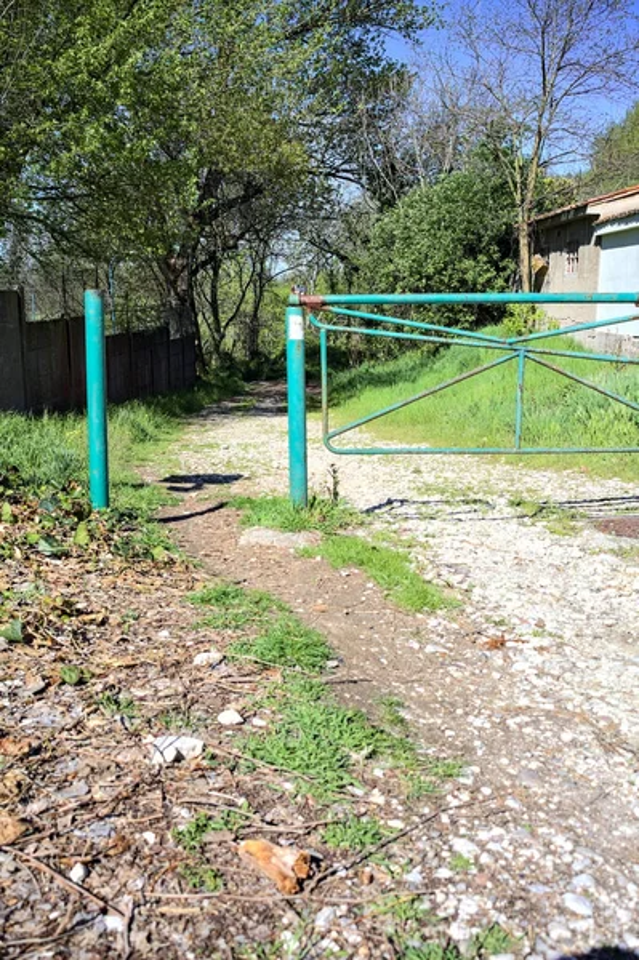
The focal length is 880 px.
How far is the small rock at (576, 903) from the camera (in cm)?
224.6
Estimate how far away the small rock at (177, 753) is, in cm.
288.5
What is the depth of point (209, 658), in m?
3.62
